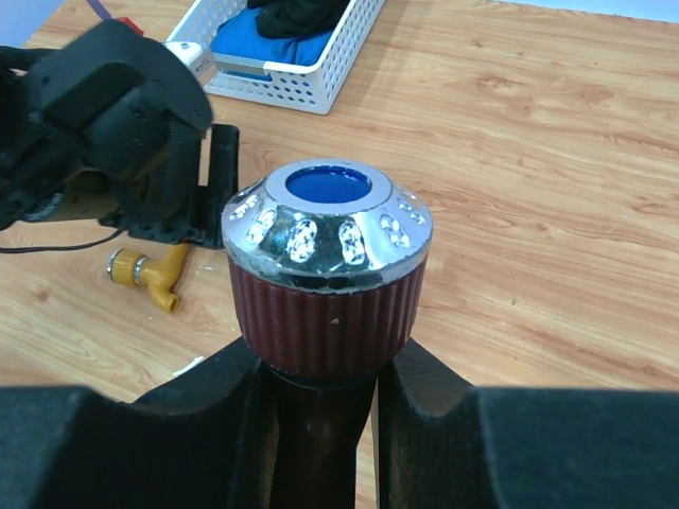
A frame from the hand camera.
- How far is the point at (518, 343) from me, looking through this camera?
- ~41.4 centimetres
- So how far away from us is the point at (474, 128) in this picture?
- ~52.8 centimetres
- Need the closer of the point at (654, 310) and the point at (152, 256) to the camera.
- the point at (654, 310)
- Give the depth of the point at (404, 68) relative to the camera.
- ~58.8 centimetres
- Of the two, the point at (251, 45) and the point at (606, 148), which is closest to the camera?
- the point at (606, 148)
